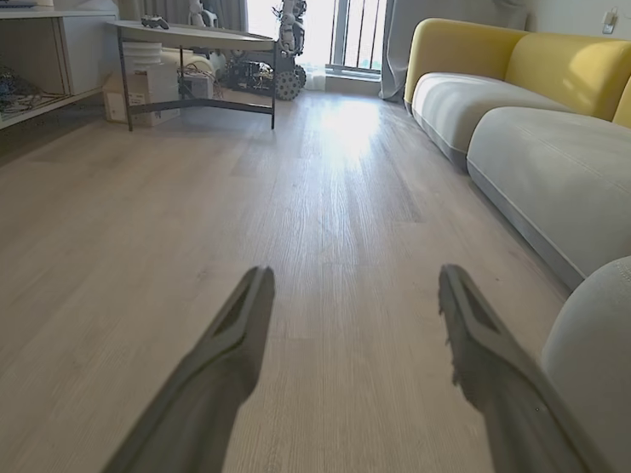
Prompt: Can you tell me whether the spot at pixel (174, 236) or the spot at pixel (500, 8) is closer to the camera? Return JSON.
Response: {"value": "spot at pixel (174, 236)"}

Prompt: The spot at pixel (310, 207): more than 100 centimetres from the lens or not? Return JSON.
Response: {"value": true}

Prompt: If I'm looking through this camera, how far away is the spot at pixel (326, 338) (cm)? No need to be exact. Return JSON.
Response: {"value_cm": 86}

Prompt: Please tell me the depth of the spot at pixel (4, 178) as seen from the camera. Give it in cm. No need to be exact. Return JSON.
Response: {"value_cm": 148}

